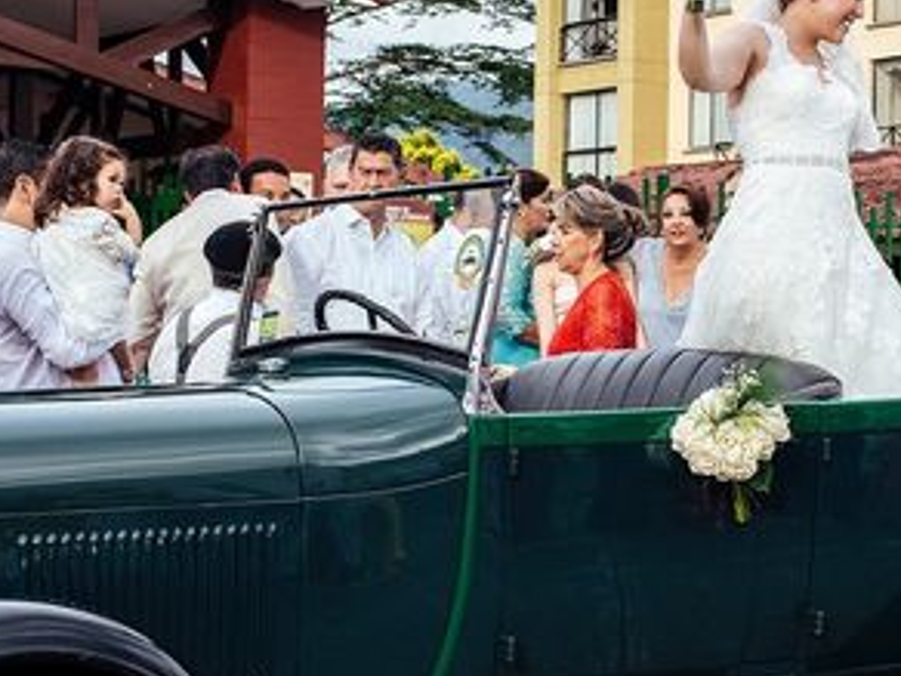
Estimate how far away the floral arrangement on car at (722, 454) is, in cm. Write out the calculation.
Endpoints: (689, 402), (769, 489)
Physical size ~ 26.8 cm
Apparent size = sqrt((769 - 689)**2 + (489 - 402)**2) = 118 px
Focal length ~ 2210 px
Depth = focal length * physical size / apparent size = 2210 * 26.8 / 118 = 501.9 cm
